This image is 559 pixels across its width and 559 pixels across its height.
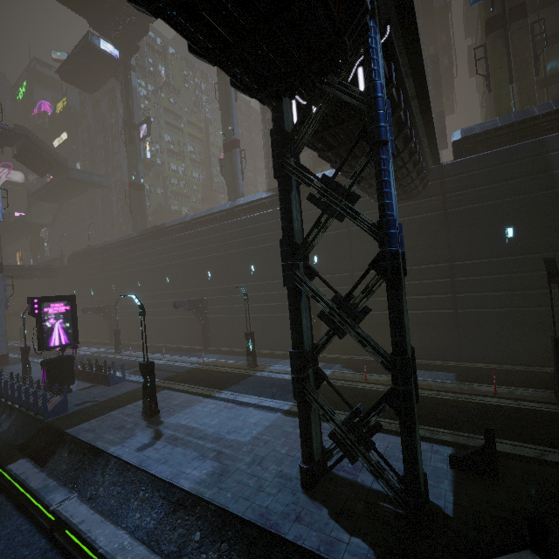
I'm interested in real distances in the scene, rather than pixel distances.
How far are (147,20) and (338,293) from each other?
159 ft

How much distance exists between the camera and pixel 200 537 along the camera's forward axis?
6.95 meters

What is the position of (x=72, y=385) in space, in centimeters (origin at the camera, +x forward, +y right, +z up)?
(1883, -1397, -715)

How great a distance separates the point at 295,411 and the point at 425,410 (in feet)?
17.2

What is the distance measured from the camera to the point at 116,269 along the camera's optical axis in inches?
1455

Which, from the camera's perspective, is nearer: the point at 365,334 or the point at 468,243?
the point at 365,334

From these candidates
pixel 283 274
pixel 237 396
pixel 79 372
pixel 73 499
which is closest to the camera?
pixel 283 274

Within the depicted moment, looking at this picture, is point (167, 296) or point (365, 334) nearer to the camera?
point (365, 334)

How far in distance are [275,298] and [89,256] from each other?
34.1 m

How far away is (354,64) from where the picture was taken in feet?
24.2

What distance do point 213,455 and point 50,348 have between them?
13.8 meters

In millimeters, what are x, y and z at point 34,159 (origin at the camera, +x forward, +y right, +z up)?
(41312, -36213, 17751)

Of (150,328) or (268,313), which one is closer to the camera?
(268,313)

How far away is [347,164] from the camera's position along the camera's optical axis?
37.8 feet

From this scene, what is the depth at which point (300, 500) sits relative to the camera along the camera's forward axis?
7086 millimetres

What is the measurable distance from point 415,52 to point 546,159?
444 inches

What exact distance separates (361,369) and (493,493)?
10093 mm

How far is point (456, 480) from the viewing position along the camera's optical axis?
286 inches

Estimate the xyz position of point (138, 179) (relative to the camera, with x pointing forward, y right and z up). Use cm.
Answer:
(4103, -2071, 1468)

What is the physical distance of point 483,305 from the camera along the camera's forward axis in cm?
1590

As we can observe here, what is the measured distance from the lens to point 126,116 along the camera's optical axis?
40188 millimetres

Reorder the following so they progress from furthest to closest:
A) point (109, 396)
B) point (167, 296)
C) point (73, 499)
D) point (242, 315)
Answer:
point (167, 296) > point (242, 315) > point (109, 396) > point (73, 499)

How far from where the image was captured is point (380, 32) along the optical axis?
22.5 ft
